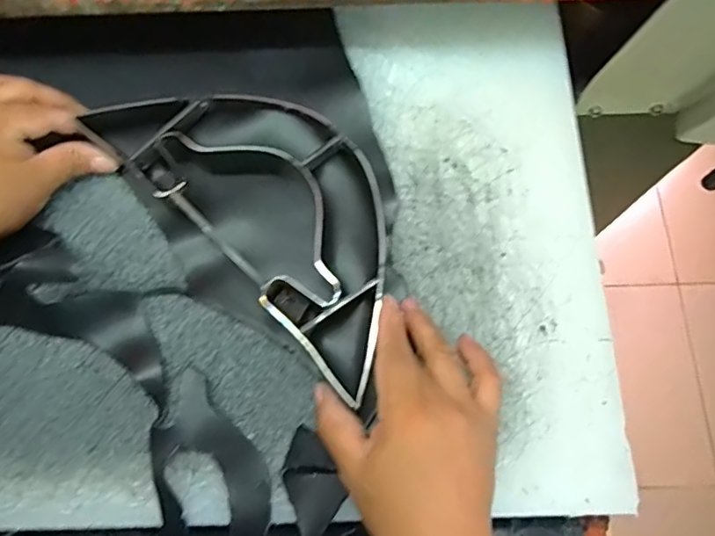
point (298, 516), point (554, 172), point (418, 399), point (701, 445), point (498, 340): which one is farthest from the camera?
point (701, 445)

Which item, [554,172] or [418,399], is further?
[554,172]

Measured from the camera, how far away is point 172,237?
0.380 m

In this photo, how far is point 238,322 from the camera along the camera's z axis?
363mm

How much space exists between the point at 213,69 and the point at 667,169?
1.787 feet

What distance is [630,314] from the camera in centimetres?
153.0

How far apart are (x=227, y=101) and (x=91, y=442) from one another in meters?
0.239

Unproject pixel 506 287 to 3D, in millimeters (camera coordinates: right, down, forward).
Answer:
(100, 13, 370)

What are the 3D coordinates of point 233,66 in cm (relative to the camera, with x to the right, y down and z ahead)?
(-9.4, -15.2, 41.4)

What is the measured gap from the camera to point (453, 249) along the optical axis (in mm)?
379

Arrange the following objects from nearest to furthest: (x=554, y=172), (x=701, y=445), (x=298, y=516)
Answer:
(x=298, y=516)
(x=554, y=172)
(x=701, y=445)

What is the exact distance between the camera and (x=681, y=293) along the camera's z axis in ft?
4.783

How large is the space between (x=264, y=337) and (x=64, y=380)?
0.129m

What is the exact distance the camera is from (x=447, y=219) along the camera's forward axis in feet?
1.264

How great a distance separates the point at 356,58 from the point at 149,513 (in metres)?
0.346

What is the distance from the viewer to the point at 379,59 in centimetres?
42.6

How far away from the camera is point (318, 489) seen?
32.9cm

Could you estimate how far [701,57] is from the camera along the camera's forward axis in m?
0.409

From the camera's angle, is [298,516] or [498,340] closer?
[298,516]

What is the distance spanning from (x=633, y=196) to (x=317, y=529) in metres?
0.614

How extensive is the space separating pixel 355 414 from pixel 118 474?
151 mm

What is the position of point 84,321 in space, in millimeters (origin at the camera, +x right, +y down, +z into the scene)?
(-174, 34, 351)

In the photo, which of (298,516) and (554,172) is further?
(554,172)
